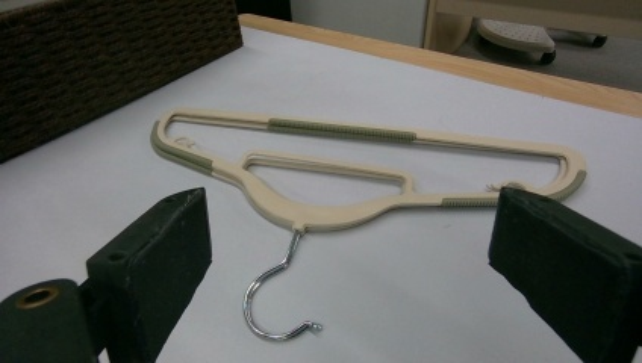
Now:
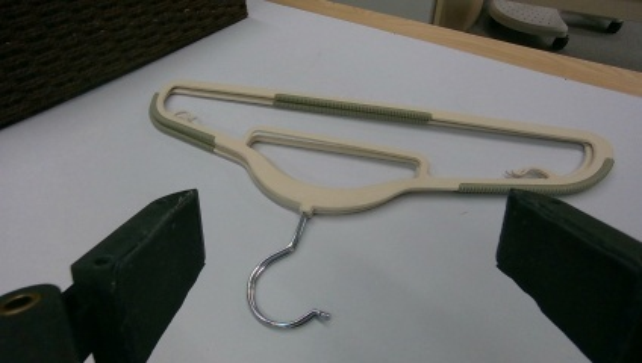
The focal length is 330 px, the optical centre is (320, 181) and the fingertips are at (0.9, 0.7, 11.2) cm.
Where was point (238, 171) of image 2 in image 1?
[235, 193]
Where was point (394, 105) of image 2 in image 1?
[380, 126]
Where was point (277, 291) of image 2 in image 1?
[272, 305]
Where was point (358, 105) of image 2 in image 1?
[347, 127]
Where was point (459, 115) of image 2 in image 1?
[442, 134]
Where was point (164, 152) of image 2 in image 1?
[164, 176]
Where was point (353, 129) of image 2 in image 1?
[343, 150]
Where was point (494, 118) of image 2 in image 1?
[474, 136]
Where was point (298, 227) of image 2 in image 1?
[291, 244]
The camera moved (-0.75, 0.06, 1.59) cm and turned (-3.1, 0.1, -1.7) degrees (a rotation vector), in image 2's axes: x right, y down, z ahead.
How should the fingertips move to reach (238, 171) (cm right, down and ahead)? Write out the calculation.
Same point in image 1: (235, 193)
Lens distortion: small
With the camera's turn undone = (235, 193) rotated by (3.1, -0.1, 1.7) degrees = (234, 173)
Shift in x = 234 - 238 = -4 px, too small to triangulate
Estimated depth: about 27.3 cm
Right of the camera = (x - centre x) * depth / focal length = (238 - 320) * 27.3 / 330 = -6.8 cm
Down from the camera = (y - centre y) * depth / focal length = (171 - 181) * 27.3 / 330 = -0.8 cm
Offset = (right, down, depth) - fingertips = (-6.8, -0.8, 27.3) - (0.9, 0.7, 11.2) = (-7.7, -1.5, 16.1) cm
Between the fingers? no
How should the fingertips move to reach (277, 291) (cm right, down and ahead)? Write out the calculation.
Same point in image 1: (272, 305)
Lens distortion: small
With the camera's turn undone = (272, 305) rotated by (3.1, -0.1, 1.7) degrees = (269, 284)
Shift in x = 269 - 277 = -8 px, too small to triangulate
Estimated depth: about 20.0 cm
Right of the camera = (x - centre x) * depth / focal length = (277 - 320) * 20.0 / 330 = -2.6 cm
Down from the camera = (y - centre y) * depth / focal length = (291 - 181) * 20.0 / 330 = 6.7 cm
Offset = (right, down, depth) - fingertips = (-2.6, 6.7, 20.0) - (0.9, 0.7, 11.2) = (-3.5, 6.0, 8.8) cm
Between the fingers? no
